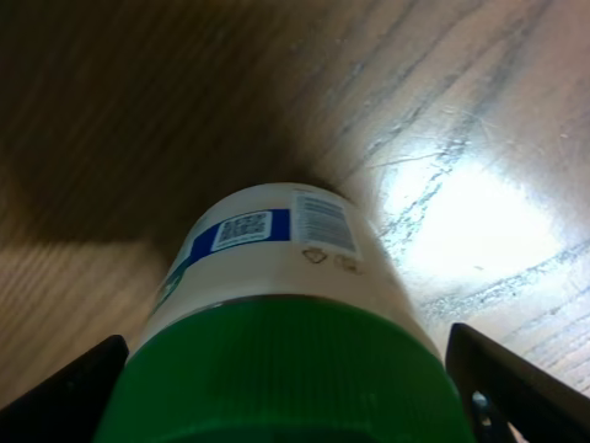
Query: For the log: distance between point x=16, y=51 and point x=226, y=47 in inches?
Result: approx 2.3 inches
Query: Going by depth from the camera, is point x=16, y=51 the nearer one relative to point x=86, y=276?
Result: Yes.
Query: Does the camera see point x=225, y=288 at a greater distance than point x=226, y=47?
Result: No.
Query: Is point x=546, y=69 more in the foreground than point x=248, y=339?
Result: No.
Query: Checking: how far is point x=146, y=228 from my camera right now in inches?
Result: Estimated at 5.0 inches.
